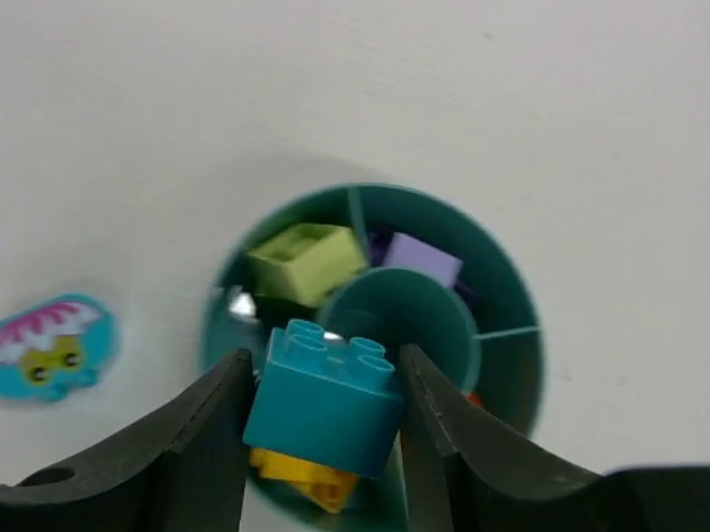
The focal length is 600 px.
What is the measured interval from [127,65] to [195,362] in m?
0.179

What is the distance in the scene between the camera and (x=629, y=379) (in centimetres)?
37.4

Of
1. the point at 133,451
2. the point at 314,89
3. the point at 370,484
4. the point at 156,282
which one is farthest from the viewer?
the point at 314,89

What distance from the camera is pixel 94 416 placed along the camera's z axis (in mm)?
300

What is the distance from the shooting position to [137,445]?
8.5 cm

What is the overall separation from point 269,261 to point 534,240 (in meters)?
0.198

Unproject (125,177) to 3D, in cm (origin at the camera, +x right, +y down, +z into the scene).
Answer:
(-12.9, -5.0, 33.3)

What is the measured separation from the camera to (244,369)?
12.7cm

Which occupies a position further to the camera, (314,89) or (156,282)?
(314,89)

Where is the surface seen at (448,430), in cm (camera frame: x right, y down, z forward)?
(1.4, 2.5, 9.0)

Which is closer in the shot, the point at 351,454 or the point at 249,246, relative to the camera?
the point at 351,454

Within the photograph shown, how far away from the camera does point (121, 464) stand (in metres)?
0.077

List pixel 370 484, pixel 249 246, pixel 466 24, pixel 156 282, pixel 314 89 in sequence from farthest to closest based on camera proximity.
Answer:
pixel 466 24, pixel 314 89, pixel 156 282, pixel 370 484, pixel 249 246

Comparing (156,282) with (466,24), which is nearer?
(156,282)

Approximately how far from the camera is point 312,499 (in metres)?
0.268

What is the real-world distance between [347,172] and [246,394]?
25.6 centimetres

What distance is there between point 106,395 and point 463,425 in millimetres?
261

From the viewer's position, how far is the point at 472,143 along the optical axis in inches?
15.32

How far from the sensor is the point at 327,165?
1.191ft

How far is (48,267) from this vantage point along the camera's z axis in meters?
0.313

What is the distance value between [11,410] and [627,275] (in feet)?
1.219

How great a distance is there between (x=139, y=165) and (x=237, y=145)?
5.7 cm

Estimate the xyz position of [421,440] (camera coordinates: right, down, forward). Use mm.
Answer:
(11, 28, 95)
